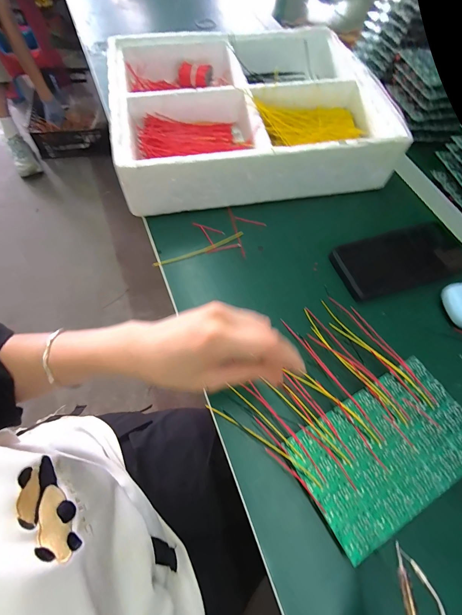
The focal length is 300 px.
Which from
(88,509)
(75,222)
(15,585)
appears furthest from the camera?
(75,222)

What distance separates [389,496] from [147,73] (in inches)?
26.53

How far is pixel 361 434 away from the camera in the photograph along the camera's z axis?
283mm

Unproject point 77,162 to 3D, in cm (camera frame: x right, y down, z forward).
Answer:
(-86.7, -81.1, 168.9)

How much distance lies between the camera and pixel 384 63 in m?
0.581

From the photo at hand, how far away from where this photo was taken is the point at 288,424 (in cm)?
28.4

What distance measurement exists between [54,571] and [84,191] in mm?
1727

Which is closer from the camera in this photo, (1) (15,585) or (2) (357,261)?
(1) (15,585)

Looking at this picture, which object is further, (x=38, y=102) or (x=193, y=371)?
(x=38, y=102)

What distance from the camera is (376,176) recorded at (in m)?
0.437

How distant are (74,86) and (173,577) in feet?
7.670

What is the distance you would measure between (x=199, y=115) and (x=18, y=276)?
56.80 inches

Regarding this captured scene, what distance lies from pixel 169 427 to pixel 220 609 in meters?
0.237

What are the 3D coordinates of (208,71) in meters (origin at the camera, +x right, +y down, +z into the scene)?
(-0.038, -0.394, 0.513)

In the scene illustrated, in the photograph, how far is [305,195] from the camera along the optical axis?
440 mm

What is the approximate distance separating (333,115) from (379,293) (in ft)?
0.942

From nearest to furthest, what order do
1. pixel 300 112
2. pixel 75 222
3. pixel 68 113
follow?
pixel 300 112, pixel 75 222, pixel 68 113

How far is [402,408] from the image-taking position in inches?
11.61

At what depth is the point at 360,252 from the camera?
15.06 inches

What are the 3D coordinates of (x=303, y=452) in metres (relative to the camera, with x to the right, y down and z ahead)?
(0.066, 0.134, 0.271)

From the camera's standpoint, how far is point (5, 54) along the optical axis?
191.5 cm

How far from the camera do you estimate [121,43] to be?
47.8 cm

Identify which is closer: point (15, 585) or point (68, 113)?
point (15, 585)
